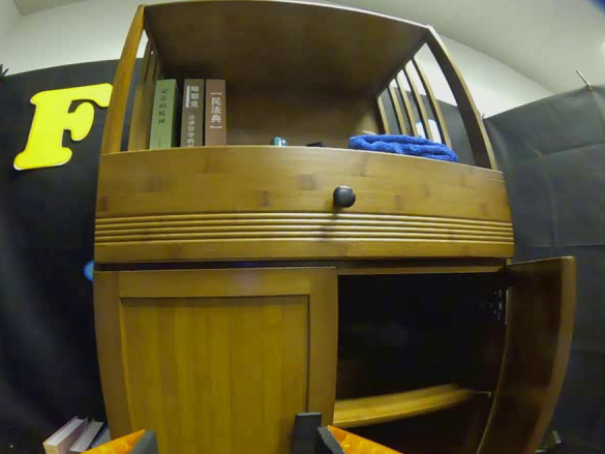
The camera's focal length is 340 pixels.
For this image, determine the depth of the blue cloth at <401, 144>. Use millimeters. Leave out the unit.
510
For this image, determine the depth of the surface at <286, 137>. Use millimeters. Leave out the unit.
809
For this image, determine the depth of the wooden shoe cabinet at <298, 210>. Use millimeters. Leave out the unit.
369
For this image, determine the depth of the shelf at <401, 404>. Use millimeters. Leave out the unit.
397
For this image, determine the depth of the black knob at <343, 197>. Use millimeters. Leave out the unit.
359
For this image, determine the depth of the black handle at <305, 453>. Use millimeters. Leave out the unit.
295
